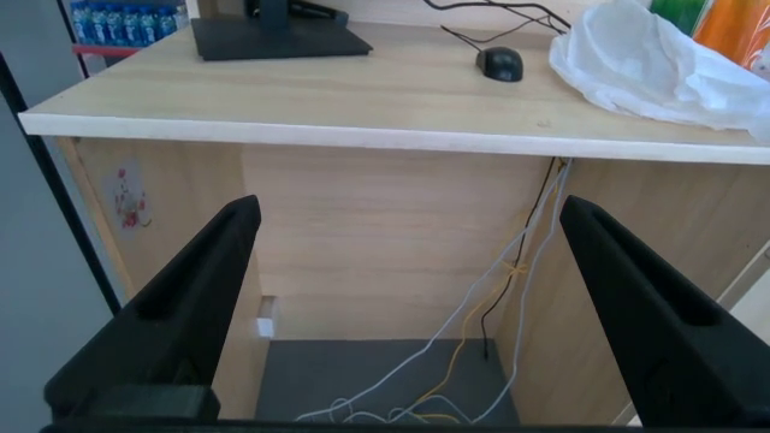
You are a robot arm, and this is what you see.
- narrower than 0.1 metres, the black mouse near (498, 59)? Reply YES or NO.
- YES
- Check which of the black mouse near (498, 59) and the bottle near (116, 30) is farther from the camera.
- The bottle.
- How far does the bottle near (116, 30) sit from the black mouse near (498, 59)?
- They're about 173.6 centimetres apart.
